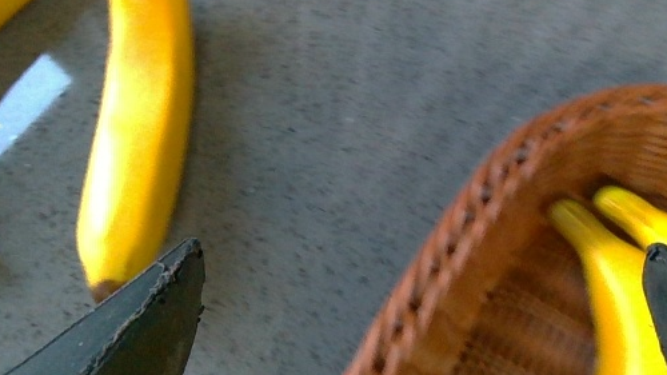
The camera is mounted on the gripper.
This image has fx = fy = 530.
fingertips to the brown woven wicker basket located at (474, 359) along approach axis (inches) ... 3.2
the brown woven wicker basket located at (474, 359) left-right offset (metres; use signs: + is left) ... -0.034
